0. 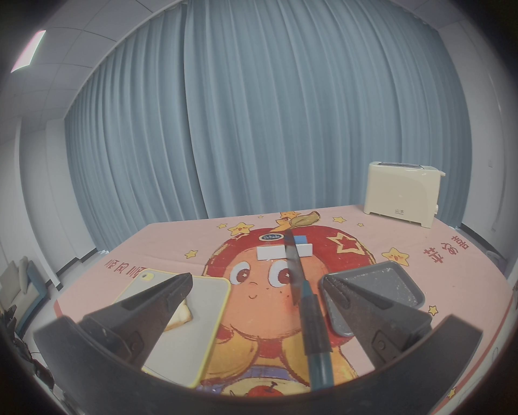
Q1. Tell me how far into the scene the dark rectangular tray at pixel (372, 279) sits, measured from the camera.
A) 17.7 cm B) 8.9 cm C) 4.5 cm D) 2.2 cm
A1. A

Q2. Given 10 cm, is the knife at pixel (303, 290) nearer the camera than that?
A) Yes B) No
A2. B

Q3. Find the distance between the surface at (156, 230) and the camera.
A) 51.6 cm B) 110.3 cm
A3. A

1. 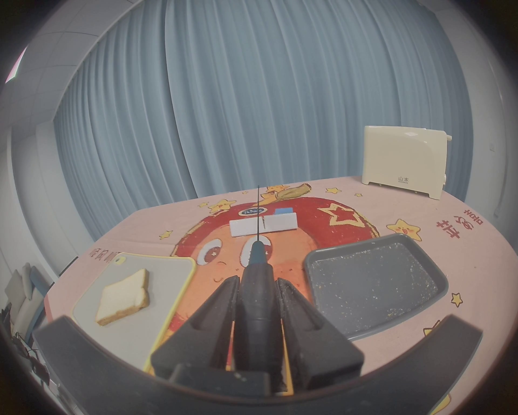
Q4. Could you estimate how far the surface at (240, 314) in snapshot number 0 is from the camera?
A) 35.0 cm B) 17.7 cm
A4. B

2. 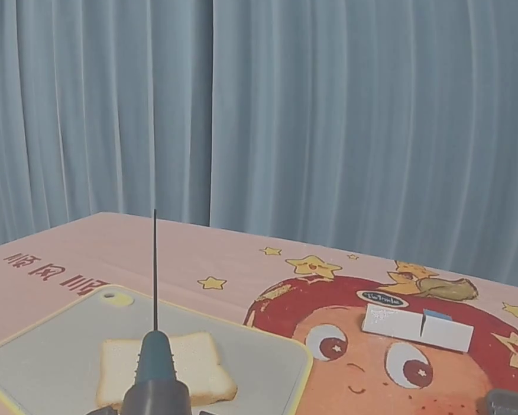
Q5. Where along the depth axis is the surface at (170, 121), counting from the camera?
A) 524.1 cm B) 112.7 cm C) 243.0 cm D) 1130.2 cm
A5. B

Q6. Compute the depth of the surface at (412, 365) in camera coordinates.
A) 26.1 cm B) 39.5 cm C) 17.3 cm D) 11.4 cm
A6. A

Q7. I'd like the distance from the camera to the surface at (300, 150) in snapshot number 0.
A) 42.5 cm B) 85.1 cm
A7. B

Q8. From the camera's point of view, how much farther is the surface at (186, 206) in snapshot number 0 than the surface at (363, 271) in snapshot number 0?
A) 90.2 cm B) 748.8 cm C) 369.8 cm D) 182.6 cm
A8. A

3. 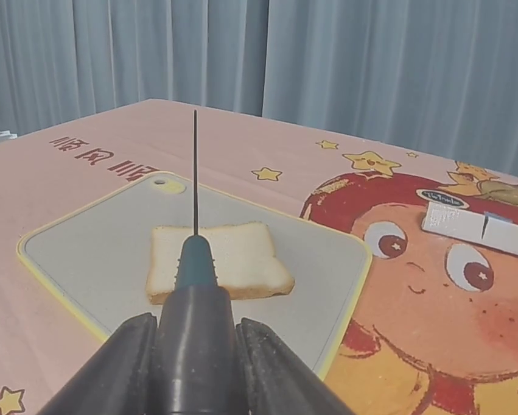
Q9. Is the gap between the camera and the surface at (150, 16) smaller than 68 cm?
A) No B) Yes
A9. A

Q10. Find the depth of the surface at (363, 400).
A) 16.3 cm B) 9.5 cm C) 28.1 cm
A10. A

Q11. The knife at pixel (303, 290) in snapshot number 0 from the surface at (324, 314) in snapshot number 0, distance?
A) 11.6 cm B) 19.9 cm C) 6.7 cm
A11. C

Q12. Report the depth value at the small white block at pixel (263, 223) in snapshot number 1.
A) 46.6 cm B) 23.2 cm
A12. B

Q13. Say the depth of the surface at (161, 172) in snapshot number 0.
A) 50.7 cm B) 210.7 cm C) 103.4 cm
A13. C

